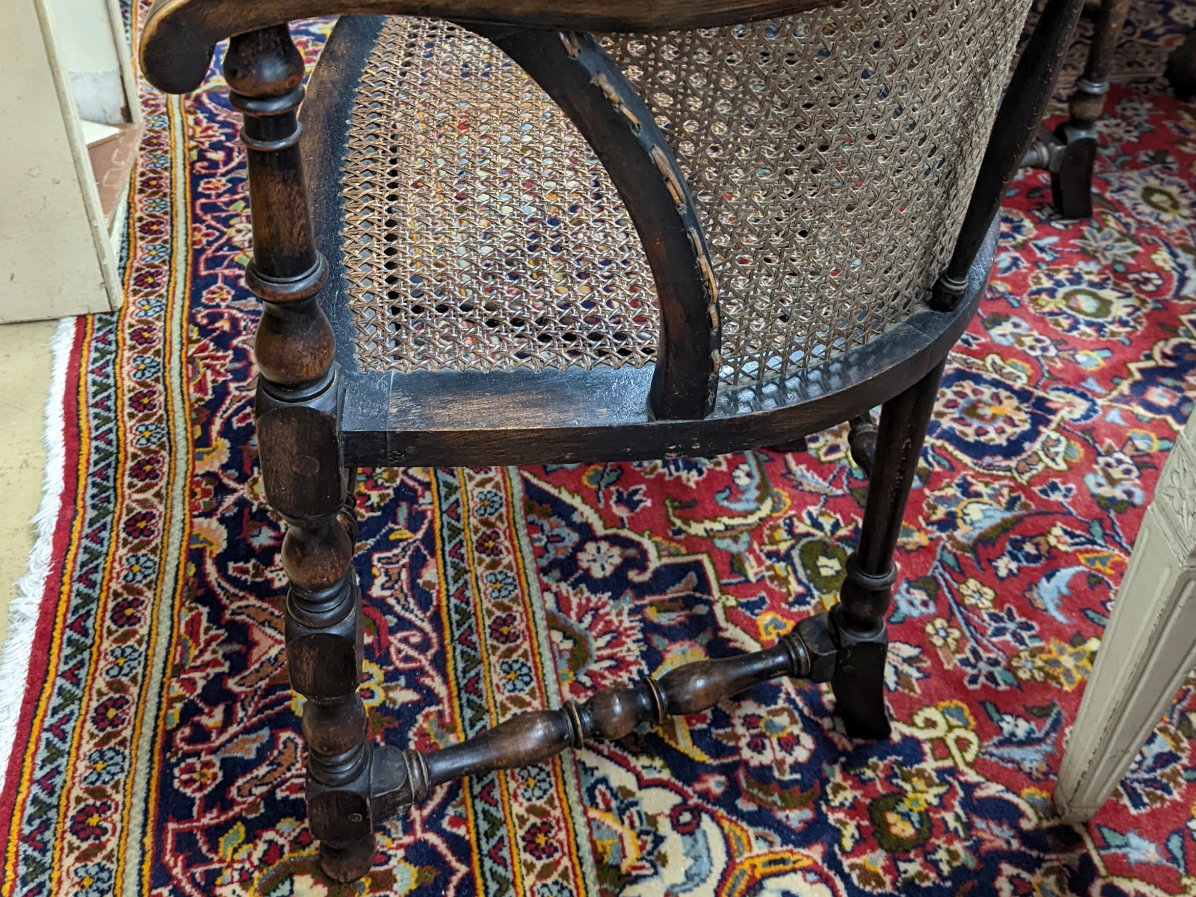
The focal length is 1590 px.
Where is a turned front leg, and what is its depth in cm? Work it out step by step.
Position in the image: (306, 454)
Edges: (259, 31), (347, 876)
Span in pixels = √((347 - 259)² + (876 - 31)²) = 850 px
Real span ≈ 53.5 cm
Distance from the camera = focal length × real span / span in pixels = 1590 × 53.5 / 850 = 100.1 cm
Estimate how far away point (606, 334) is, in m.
1.12
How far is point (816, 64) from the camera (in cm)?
95.2
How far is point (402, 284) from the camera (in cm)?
113.3
